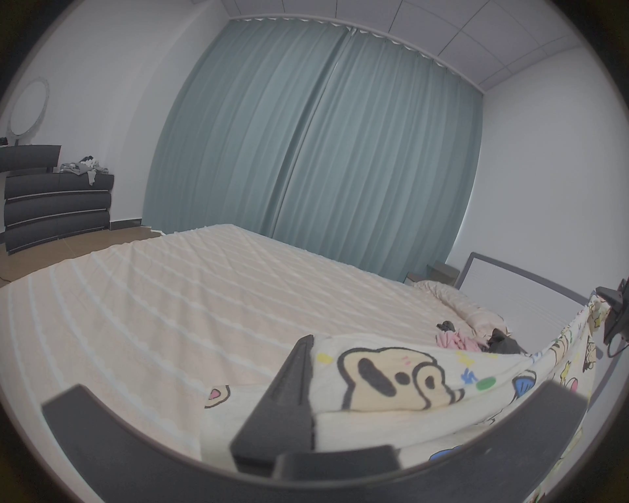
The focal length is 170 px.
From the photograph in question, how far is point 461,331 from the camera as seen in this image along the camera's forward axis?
1.504ft

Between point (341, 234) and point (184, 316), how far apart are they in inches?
49.50

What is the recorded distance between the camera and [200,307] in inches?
12.57

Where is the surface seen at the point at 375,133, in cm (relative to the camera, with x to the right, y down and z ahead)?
(52.8, -100.2, 121.0)

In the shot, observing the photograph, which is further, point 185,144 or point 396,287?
point 185,144

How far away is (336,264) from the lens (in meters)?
1.057

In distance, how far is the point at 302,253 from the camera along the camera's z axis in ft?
3.373

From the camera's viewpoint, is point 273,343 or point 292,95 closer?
point 273,343

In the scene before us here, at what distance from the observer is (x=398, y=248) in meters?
1.417

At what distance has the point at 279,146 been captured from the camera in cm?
125.3

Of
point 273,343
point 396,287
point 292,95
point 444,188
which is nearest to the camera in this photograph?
point 273,343

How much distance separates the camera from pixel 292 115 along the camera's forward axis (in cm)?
119.3

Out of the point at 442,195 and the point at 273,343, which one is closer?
the point at 273,343

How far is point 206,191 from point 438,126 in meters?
2.268

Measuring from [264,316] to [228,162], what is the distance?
143.7 cm

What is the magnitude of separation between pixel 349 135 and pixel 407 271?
53.91 inches

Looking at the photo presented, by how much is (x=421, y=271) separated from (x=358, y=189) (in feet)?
3.497

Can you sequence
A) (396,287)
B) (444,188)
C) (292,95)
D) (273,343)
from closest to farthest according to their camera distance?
(273,343) < (396,287) < (292,95) < (444,188)

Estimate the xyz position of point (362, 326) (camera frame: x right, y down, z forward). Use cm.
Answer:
(14.7, 22.2, 47.1)

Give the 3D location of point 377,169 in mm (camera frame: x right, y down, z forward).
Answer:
(537, -679, 1279)

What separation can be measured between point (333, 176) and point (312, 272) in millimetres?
893

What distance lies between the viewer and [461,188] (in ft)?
4.293

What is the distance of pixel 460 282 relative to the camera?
1.181m
